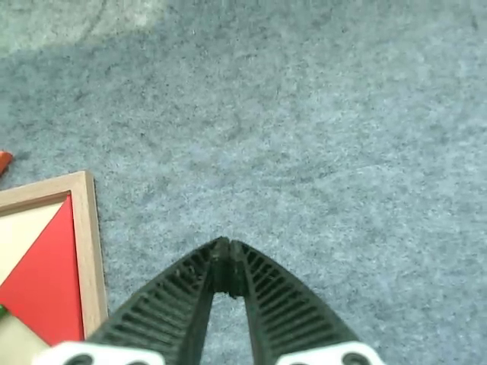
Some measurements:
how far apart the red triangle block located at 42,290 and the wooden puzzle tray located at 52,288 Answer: 0.6 centimetres
